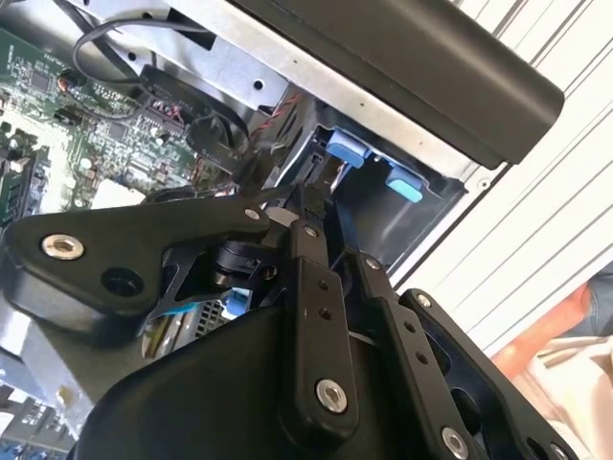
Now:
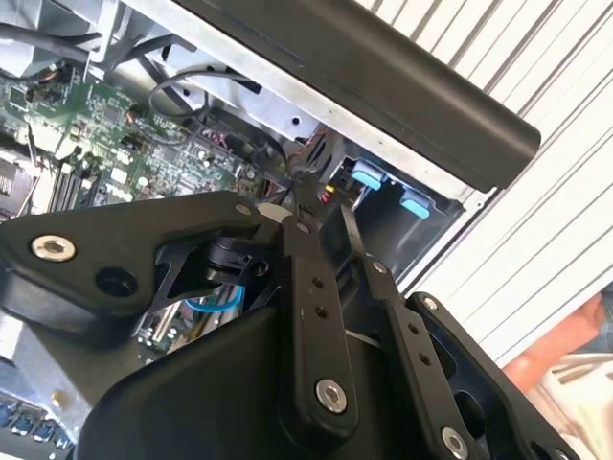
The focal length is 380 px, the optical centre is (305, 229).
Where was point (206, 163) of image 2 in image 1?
[159, 141]
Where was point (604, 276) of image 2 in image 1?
[599, 260]
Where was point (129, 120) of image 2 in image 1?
[62, 88]
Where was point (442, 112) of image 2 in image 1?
[442, 63]
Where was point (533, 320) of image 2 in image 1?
[523, 308]
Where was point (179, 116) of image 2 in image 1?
[121, 83]
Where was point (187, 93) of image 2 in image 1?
[132, 57]
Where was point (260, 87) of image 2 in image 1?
[213, 41]
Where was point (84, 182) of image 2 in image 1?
[13, 164]
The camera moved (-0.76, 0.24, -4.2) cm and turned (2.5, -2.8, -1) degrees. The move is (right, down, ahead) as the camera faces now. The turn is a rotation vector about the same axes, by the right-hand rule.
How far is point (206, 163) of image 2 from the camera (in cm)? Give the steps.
Same point in image 1: (159, 141)
Lens distortion: small
Corrected for the turn = (159, 141) rotated by (-2.5, 2.8, 1) degrees = (183, 157)
Disparity in x = 183 - 206 = -23 px
Pixels from centre = 183 - 305 = -122 px
Depth = (focal length * move right - pixels from centre * move ahead) / disparity = (380 * (-0.76) - (-122) * (-4.2)) / (-23) = (-288.8 - 512.4) / (-23) = -801.2 / (-23) = 34.8 cm
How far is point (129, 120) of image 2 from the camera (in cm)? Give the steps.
Same point in image 1: (62, 88)
Lens distortion: small
Corrected for the turn = (62, 88) rotated by (-2.5, 2.8, 1) degrees = (93, 106)
Disparity in x = 93 - 129 = -36 px
Pixels from centre = 93 - 305 = -212 px
Depth = (focal length * move right - pixels from centre * move ahead) / disparity = (380 * (-0.76) - (-212) * (-4.2)) / (-36) = (-288.8 - 890.4) / (-36) = -1179.2 / (-36) = 32.8 cm
